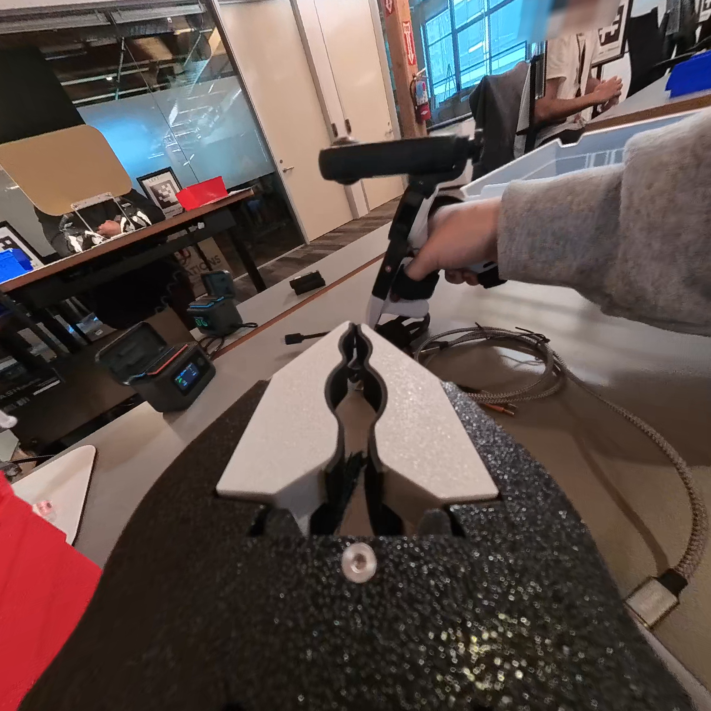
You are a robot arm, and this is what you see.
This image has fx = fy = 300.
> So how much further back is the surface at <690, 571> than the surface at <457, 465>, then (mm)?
Around 47 mm, I think.
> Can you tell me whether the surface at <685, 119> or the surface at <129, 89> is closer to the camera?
The surface at <685, 119>, it seems.
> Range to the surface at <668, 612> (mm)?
Maybe 113 mm.
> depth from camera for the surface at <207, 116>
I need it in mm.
Approximately 3166 mm.
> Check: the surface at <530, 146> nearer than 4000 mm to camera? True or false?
True
